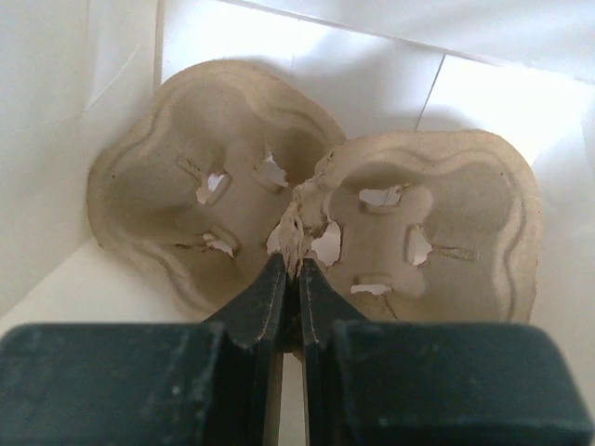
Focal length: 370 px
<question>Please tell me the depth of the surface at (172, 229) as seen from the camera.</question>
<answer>About 196 mm.</answer>
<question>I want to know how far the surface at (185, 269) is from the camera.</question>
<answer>That's 186 mm.</answer>
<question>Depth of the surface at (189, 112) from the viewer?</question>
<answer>Approximately 175 mm.</answer>
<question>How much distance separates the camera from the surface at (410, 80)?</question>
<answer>184 mm from the camera.</answer>
